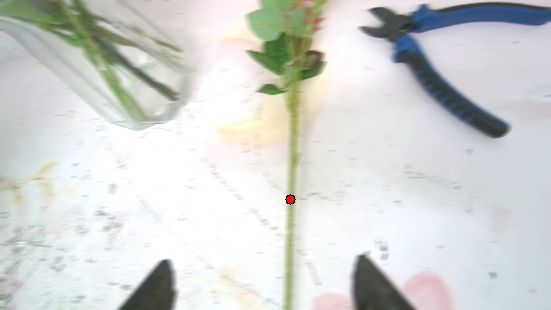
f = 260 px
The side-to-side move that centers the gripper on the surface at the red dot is 2.5 cm to the right.
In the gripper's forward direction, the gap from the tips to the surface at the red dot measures 11.2 cm.
